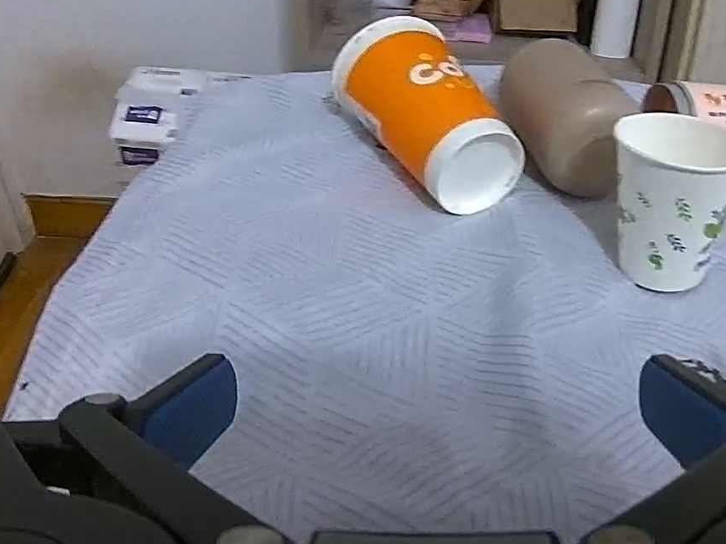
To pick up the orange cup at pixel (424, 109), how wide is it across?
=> 6.9 centimeters
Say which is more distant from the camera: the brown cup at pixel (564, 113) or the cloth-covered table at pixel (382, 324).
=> the brown cup
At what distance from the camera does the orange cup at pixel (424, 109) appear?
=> 36.6 centimeters
